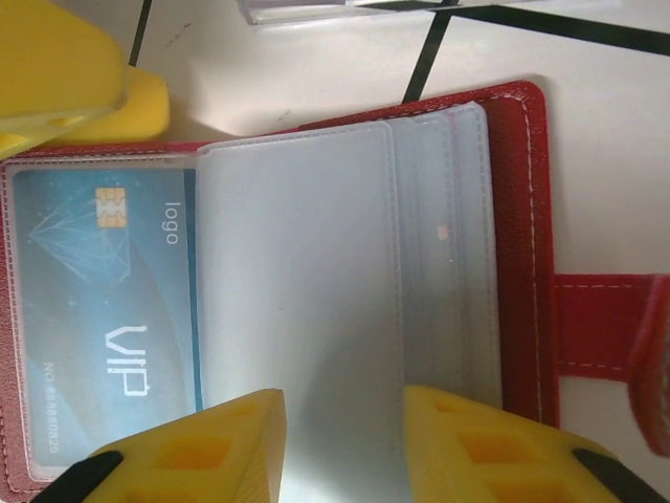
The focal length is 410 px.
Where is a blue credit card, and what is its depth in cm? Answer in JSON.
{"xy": [106, 303], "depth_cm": 11.5}
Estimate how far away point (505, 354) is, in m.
0.089
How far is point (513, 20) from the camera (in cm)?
9.0
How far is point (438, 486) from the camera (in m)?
0.064
